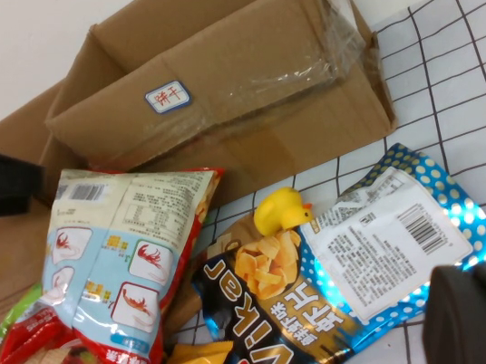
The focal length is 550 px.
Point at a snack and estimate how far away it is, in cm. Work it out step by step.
Pixel: (406, 221)
Edge pixels: (224, 339), (467, 194)
Size in pixels = √((467 - 224)² + (339 - 194)²) = 283 px
Physical size ≈ 21.3 cm
Distance from the camera = focal length × physical size / size in pixels = 550 × 21.3 / 283 = 41.4 cm
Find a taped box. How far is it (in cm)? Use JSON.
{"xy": [241, 69], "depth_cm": 45.4}
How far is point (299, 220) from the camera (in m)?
0.48
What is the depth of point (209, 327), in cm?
45.2
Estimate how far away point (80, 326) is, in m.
0.44
